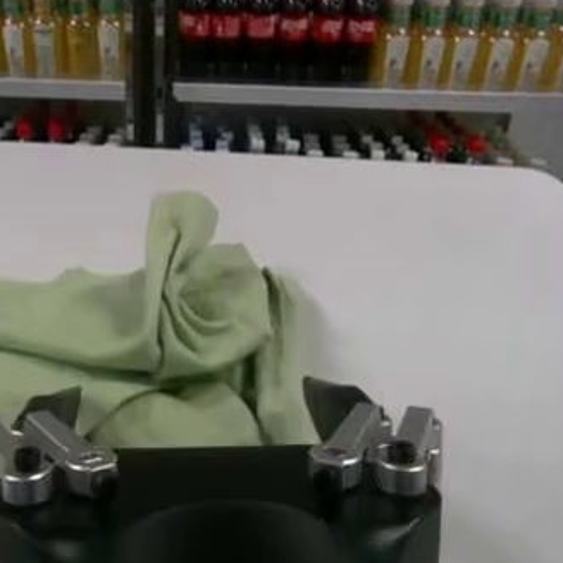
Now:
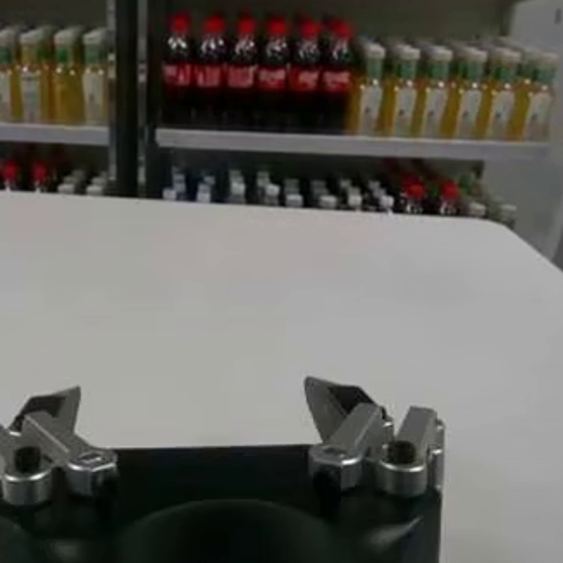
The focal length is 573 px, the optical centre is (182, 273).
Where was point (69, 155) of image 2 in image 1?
[85, 112]
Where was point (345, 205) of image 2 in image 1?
[368, 159]
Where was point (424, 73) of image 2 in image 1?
[453, 20]
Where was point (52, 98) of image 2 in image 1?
[67, 52]
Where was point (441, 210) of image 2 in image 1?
[469, 164]
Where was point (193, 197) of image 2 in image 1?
[211, 150]
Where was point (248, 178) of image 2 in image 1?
[268, 133]
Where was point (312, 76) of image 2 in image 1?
[336, 25]
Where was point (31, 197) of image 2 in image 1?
[53, 149]
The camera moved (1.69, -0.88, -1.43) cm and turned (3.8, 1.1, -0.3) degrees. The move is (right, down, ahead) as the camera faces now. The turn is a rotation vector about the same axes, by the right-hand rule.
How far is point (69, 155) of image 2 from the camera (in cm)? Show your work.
Same point in image 1: (85, 112)
Lens distortion: small
Corrected for the turn = (85, 112) rotated by (-3.8, -1.1, 0.3) degrees = (76, 151)
Parallax in x = 76 - 69 = 7 px, too small to triangulate
Estimated depth ≈ 152.4 cm
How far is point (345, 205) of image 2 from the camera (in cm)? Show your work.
Same point in image 1: (368, 159)
Lens distortion: small
Corrected for the turn = (368, 159) rotated by (-3.8, -1.1, 0.3) degrees = (354, 200)
Parallax in x = 354 - 345 = 9 px, too small to triangulate
Estimated depth ≈ 135.2 cm
